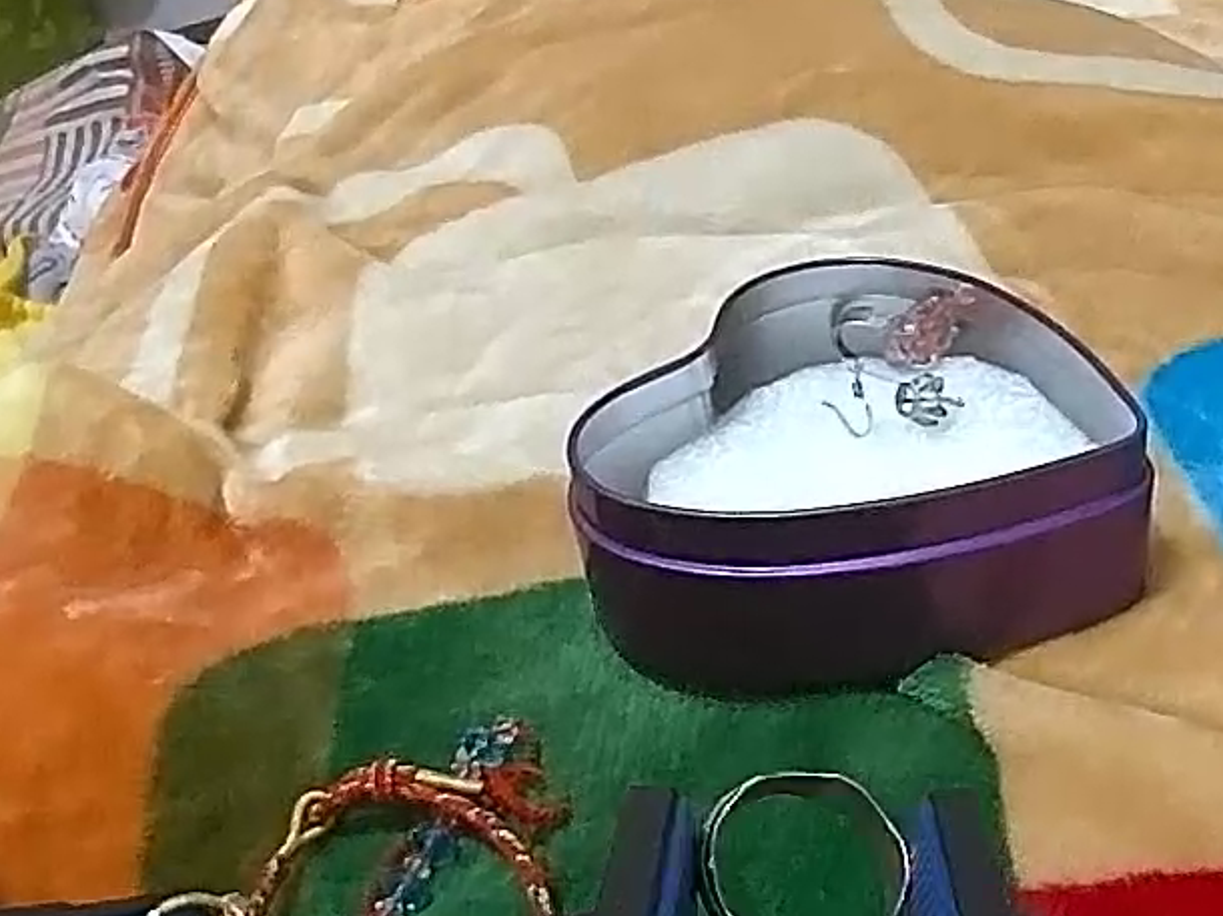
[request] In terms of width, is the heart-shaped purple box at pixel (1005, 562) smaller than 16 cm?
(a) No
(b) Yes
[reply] b
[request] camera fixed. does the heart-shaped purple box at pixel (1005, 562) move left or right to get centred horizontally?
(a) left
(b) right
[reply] a
